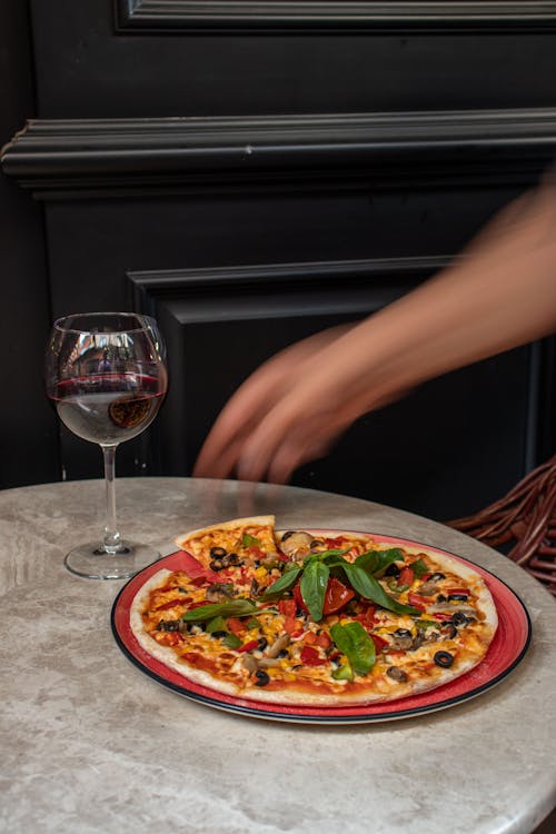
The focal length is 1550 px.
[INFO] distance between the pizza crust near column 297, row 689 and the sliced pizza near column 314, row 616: 4 in
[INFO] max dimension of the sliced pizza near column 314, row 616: 11 in
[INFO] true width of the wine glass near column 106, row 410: 3 in
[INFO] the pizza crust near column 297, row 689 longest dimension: 10 in
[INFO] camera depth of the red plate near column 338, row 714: 44 in
